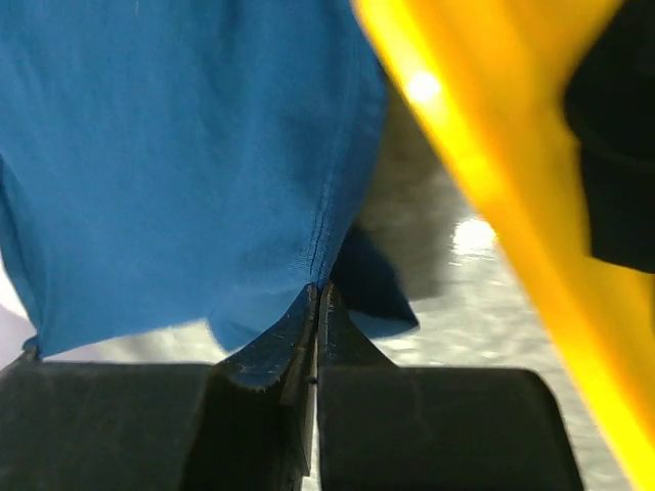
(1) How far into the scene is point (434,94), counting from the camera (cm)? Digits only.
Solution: 10.5
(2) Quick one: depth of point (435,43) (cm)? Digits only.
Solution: 10.2
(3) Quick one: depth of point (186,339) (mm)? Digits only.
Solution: 476
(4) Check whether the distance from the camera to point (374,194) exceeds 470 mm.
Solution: no
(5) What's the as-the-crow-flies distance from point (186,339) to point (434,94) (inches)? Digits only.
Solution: 17.7
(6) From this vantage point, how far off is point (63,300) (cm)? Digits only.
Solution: 44.4
